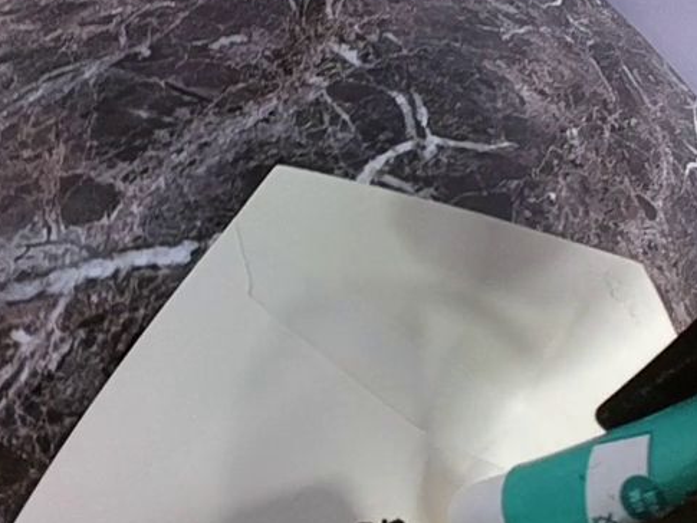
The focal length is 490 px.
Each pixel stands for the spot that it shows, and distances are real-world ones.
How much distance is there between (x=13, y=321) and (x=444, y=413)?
107 mm

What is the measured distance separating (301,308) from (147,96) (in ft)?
0.262

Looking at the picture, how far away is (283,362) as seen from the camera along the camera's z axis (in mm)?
112

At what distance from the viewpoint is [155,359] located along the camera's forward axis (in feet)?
0.336

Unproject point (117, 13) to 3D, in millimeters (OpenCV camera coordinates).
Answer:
(-82, -88, 147)

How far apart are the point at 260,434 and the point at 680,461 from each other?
82mm

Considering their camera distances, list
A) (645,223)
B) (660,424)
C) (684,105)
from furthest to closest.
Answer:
(684,105), (645,223), (660,424)

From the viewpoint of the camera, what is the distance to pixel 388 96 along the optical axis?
0.580ft

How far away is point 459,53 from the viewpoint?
214 mm

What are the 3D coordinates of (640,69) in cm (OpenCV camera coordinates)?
(23.5, -15.9, 33.3)

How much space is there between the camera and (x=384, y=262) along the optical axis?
0.136 meters

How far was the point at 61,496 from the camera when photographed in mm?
80

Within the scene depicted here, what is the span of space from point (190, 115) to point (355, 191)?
2.17 inches

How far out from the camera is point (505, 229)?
0.162m

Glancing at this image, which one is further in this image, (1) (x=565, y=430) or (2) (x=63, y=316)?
(1) (x=565, y=430)

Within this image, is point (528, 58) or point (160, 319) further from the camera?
point (528, 58)

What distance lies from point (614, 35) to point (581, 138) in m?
0.210

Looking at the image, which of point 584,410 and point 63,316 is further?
point 584,410

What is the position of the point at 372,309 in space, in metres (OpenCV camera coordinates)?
(0.006, 0.012, 0.128)

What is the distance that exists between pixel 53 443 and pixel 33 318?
0.029 meters

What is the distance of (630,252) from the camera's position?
0.196 meters

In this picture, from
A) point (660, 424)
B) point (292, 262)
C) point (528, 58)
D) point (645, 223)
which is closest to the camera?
point (660, 424)

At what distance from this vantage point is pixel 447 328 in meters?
0.133
